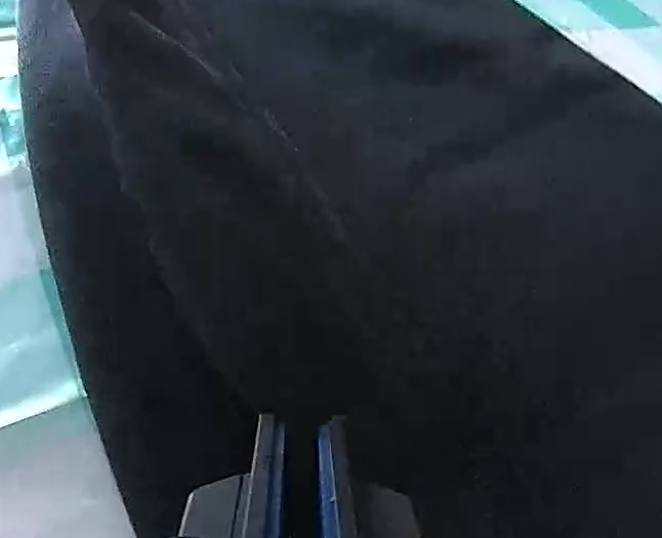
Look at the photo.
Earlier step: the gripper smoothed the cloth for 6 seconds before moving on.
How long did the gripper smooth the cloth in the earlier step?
6 seconds
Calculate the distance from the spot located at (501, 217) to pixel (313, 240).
6.4 centimetres.
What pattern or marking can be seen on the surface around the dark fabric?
It has green bands on a pale, whitish background.
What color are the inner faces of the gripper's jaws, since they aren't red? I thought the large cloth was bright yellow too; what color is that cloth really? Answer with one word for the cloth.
Black
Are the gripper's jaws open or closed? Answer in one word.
Open
